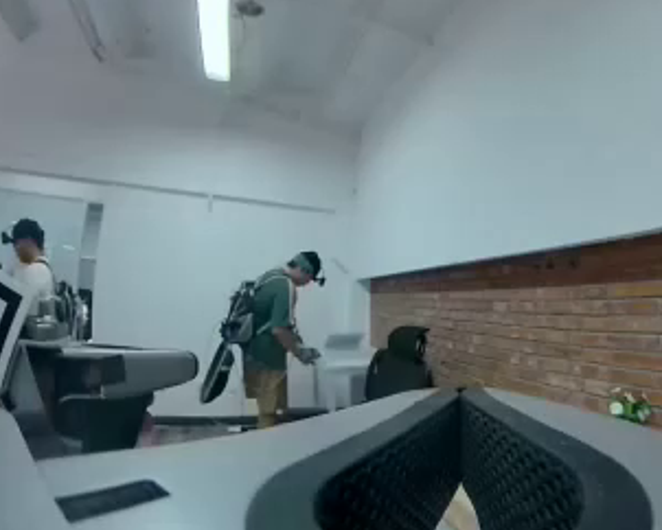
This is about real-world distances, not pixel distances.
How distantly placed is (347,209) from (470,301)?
81.88 inches

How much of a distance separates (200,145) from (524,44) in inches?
121.48

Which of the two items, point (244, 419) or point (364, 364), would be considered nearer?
point (364, 364)

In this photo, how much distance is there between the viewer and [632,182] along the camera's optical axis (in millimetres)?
635

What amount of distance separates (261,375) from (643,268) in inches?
89.78

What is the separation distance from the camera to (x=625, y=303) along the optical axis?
30.53 inches

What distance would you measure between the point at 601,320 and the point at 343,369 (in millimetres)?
1922

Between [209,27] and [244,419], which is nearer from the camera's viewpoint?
[209,27]

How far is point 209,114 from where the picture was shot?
3.35 meters

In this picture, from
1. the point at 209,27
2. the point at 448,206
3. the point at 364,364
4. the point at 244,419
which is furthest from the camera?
the point at 244,419

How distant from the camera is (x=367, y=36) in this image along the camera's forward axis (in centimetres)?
216.5

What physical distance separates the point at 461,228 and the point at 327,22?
6.065 feet

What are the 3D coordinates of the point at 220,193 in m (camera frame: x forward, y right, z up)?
(3.331, -1.078, 0.652)

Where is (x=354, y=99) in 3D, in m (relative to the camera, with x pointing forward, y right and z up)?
(3.048, 0.140, 1.581)

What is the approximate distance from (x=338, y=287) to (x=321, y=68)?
205.7cm

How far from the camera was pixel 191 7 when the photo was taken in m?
2.26

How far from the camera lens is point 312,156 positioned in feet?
11.49

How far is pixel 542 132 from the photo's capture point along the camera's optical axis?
3.236ft

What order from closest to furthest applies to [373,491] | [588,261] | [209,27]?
[373,491]
[588,261]
[209,27]

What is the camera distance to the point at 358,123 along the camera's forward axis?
11.419 ft

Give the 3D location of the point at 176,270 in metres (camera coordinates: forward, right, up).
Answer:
(3.232, -1.426, -0.067)

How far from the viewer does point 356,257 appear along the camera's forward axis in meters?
3.37

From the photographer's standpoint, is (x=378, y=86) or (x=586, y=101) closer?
(x=586, y=101)
